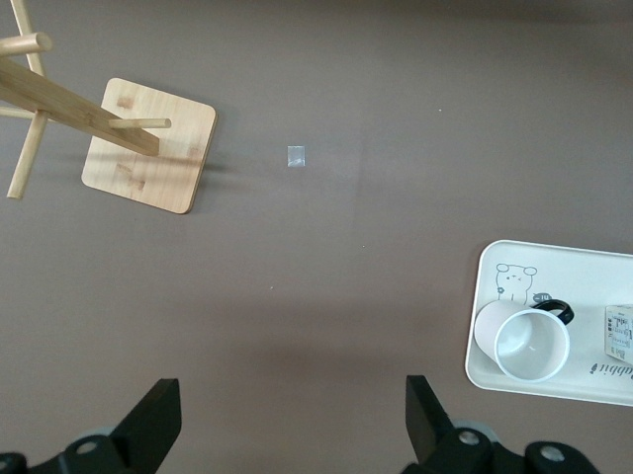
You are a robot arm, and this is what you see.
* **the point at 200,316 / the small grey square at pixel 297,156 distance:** 27.2 centimeters
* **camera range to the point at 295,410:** 56.2 centimeters
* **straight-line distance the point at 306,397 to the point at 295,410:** 2.5 centimeters
